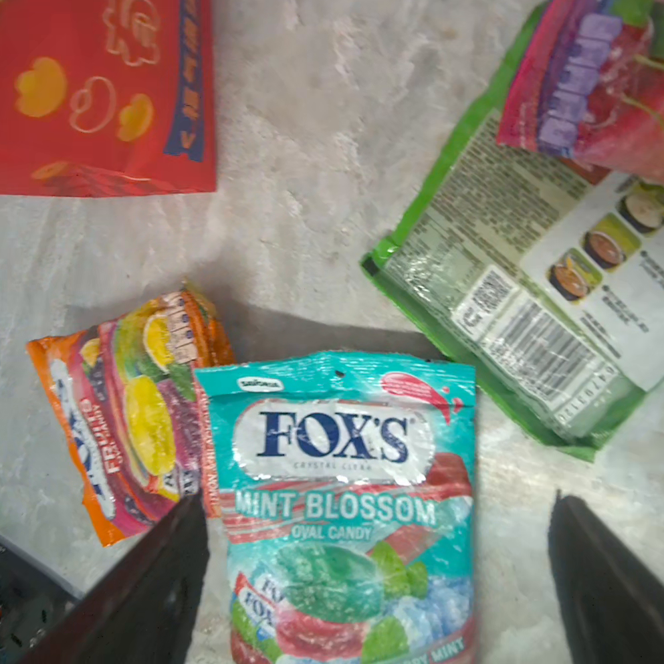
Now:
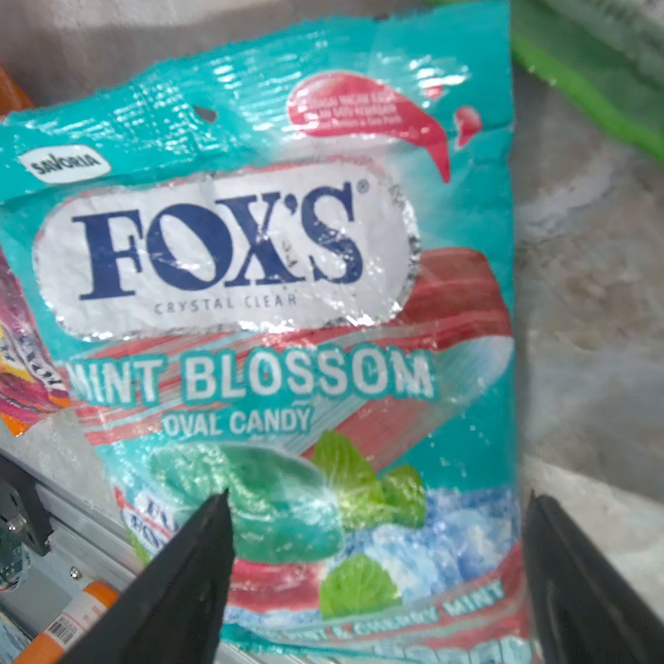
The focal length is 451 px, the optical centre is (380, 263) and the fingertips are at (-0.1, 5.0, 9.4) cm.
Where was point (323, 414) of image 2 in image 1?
[378, 530]
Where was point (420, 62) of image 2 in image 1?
[440, 378]
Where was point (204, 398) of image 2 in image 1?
[315, 517]
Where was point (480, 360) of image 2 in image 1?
[457, 508]
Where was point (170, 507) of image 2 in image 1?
[281, 584]
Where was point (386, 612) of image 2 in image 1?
[399, 657]
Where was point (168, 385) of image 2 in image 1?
[297, 508]
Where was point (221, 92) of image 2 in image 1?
[350, 368]
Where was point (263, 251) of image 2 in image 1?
[356, 441]
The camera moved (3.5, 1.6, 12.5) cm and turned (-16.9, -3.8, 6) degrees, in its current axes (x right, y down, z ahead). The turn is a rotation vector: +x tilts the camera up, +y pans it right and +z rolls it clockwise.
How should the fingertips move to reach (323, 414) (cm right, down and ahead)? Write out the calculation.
In image 1: (378, 530)
Lens distortion: small
With the camera's turn undone = (378, 530) rotated by (16.9, 3.8, -6) degrees = (425, 371)
Disparity in x = 425 - 323 = 102 px
Pixels from centre = 425 - 380 = 45 px
Depth = (focal length * move right - pixels from centre * move ahead) / disparity = (451 * 3.5 - 45 * 12.5) / 102 = (1578.5 - 562.5) / 102 = 1016 / 102 = 10.0 cm
Right of the camera ≈ -1.3 cm
Down from the camera ≈ 3.1 cm
Offset = (right, down, depth) - fingertips = (-1.3, 3.1, 10.0) - (-0.1, 5.0, 9.4) = (-1.2, -1.9, 0.6) cm
If I closed now, would that point be between the fingertips? maybe
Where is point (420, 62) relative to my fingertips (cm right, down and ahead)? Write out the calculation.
In image 1: (440, 378)
Lens distortion: small, but non-square pixels can throw off triangulation
Estimated depth ≈ 7.6 cm
Right of the camera ≈ 0.7 cm
Down from the camera ≈ -3.2 cm
Offset = (right, down, depth) - fingertips = (0.7, -3.2, 7.6) - (-0.1, 5.0, 9.4) = (0.8, -8.2, -1.8) cm
If I closed now, would that point be between the fingertips? no
